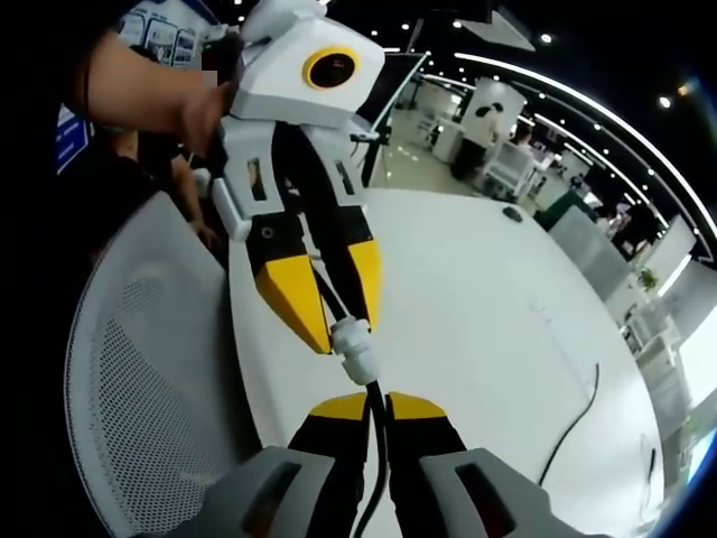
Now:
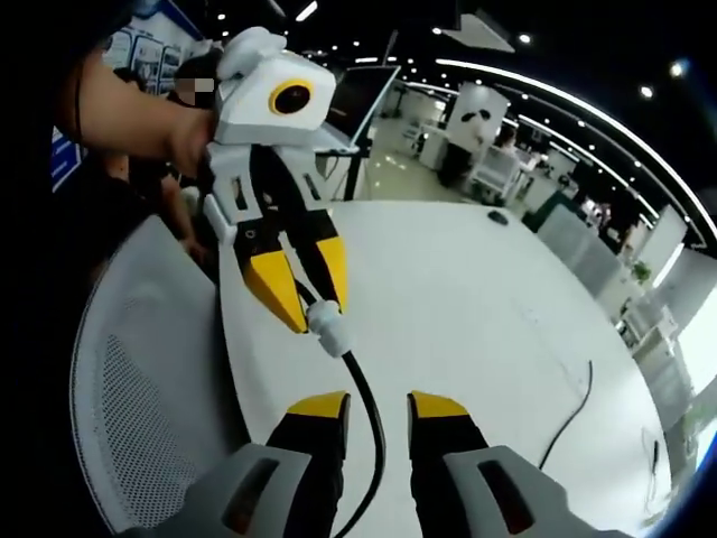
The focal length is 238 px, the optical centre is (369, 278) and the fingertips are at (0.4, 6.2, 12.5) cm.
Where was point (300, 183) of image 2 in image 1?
[332, 172]
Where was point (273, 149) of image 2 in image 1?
[302, 130]
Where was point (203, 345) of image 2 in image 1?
[210, 332]
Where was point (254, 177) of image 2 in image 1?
[277, 161]
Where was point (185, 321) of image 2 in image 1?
[191, 305]
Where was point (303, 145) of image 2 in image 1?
[338, 127]
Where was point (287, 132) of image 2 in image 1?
[321, 111]
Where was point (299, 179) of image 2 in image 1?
[331, 168]
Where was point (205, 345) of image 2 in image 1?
[212, 332]
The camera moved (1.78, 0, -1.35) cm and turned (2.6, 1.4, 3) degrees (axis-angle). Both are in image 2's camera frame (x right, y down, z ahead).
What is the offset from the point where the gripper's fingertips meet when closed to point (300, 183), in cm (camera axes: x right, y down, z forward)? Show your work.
In image 1: (332, 172)
Lens distortion: too large to triangulate
Depth ≈ 15.0 cm
Right of the camera ≈ -4.7 cm
Down from the camera ≈ -6.6 cm
Offset = (right, down, depth) − fingertips = (-4.7, -6.6, 15.0) − (0.4, 6.2, 12.5) = (-5.1, -12.8, 2.5) cm
If I closed now, would that point be between the fingertips? no
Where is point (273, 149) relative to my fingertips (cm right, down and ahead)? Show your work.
In image 1: (302, 130)
Lens distortion: too large to triangulate
Depth ≈ 14.3 cm
Right of the camera ≈ -6.9 cm
Down from the camera ≈ -9.3 cm
Offset = (right, down, depth) − fingertips = (-6.9, -9.3, 14.3) − (0.4, 6.2, 12.5) = (-7.3, -15.5, 1.8) cm
If I closed now, would that point be between the fingertips? no
